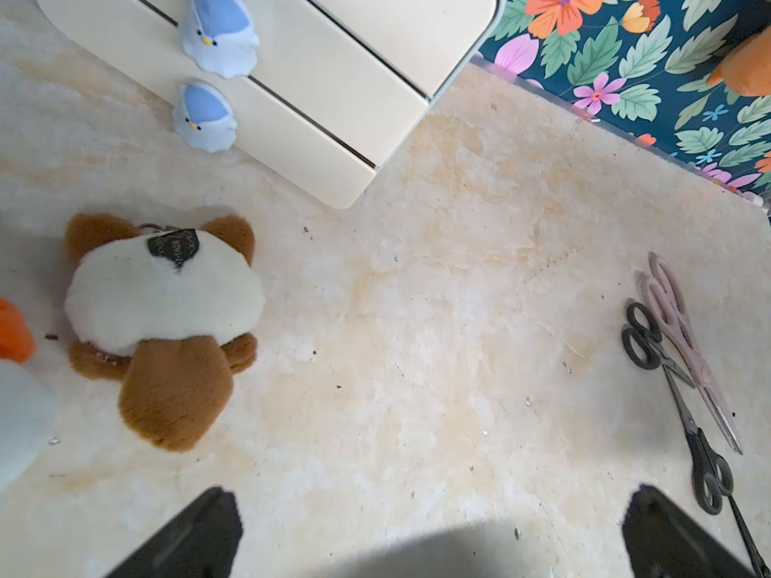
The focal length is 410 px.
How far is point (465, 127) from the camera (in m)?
0.356
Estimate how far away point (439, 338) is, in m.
0.281
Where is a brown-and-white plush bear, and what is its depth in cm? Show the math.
Pixel: (166, 297)
Endpoints: (162, 447), (165, 229)
Span in the image = √((165 − 162)² + (447 − 229)²) = 218 px
True span ≈ 8.7 cm
Distance = focal length × true span / span in the image = 410 × 8.7 / 218 = 16.4 cm
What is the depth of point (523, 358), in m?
0.315
